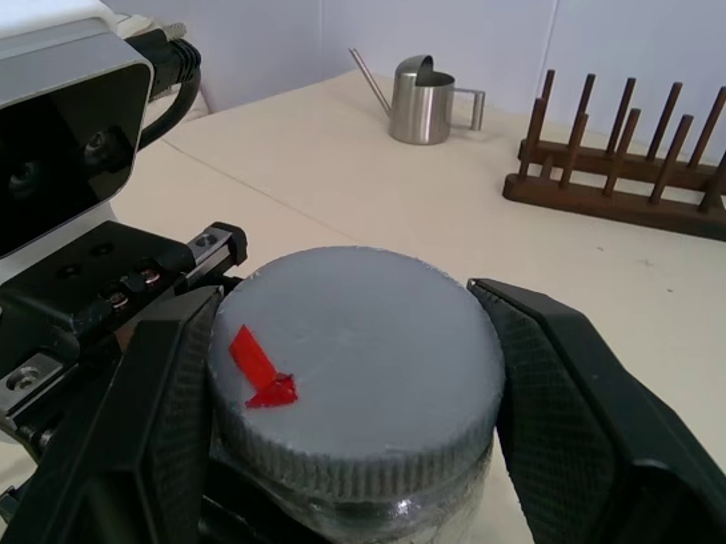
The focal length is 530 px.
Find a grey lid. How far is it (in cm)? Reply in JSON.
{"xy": [388, 347], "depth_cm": 8.5}
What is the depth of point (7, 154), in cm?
9.8
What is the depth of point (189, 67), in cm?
14.9
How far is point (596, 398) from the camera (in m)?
0.063
